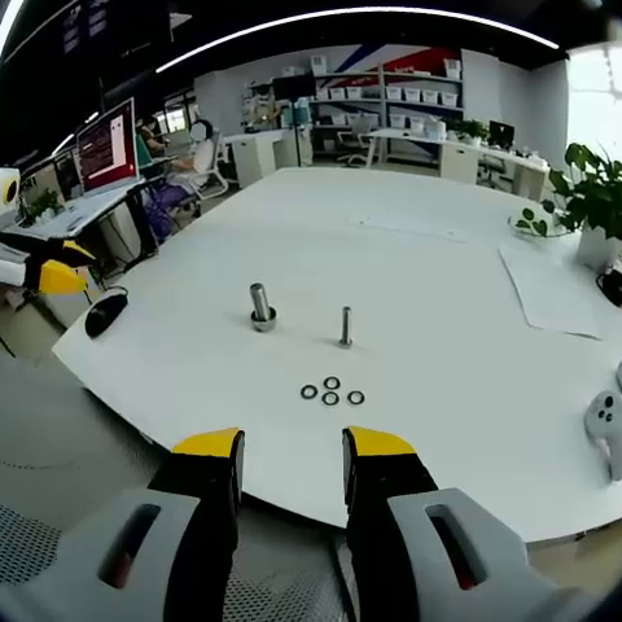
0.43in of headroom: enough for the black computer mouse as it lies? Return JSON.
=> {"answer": false}
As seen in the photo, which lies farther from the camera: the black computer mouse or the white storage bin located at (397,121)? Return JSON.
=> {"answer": "white storage bin"}
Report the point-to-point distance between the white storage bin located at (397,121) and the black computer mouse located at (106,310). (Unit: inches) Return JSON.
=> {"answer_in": 220.6}
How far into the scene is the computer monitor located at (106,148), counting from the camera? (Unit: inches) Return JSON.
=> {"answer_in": 23.1}
